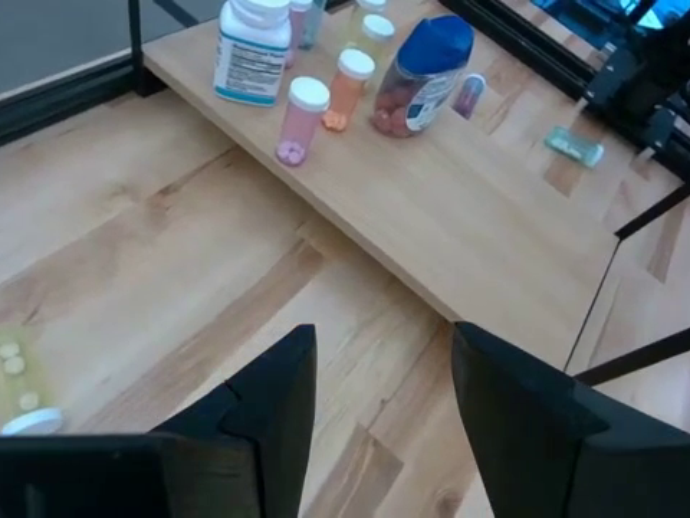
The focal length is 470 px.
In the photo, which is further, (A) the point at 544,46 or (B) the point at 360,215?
(A) the point at 544,46

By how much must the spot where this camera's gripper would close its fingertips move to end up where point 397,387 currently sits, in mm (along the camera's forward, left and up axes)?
(219, -28, -71)

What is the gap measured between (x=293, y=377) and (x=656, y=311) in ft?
1.649

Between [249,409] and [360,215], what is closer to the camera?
[249,409]

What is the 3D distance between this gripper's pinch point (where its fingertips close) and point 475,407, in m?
0.027

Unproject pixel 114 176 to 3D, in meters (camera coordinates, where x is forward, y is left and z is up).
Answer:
(0.345, 0.172, 0.062)

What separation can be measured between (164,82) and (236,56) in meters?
0.109

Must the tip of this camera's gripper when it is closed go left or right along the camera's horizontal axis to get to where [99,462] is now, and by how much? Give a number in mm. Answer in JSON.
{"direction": "left", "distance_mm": 28}

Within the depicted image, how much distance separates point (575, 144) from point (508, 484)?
1.887ft

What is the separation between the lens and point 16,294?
0.917 feet

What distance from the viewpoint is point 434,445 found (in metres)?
0.315

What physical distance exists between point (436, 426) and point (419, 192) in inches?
7.02

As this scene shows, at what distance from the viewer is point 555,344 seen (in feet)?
1.109

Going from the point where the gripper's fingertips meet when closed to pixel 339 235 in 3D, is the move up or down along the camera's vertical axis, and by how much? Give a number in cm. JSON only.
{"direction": "up", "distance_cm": 3.9}

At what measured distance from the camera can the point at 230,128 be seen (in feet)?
1.158

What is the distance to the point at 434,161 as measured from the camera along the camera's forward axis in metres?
0.402

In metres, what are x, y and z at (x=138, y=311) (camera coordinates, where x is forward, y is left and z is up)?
(0.299, 0.134, -0.034)

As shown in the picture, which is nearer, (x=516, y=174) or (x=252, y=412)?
(x=252, y=412)

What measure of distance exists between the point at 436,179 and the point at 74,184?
27.8cm

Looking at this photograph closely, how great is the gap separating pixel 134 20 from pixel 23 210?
159 millimetres

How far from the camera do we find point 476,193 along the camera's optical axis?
398 millimetres

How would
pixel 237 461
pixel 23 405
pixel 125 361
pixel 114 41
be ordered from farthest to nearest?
pixel 114 41 → pixel 125 361 → pixel 23 405 → pixel 237 461

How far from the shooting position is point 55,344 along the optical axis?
0.272 meters

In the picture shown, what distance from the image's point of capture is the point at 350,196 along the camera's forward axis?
34.9 cm

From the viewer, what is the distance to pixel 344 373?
12.68 inches

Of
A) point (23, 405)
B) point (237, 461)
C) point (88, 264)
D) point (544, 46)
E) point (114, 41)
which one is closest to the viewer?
point (237, 461)

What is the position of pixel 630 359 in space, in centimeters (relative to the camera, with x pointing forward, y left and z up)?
(25.5, -15.7, -5.5)
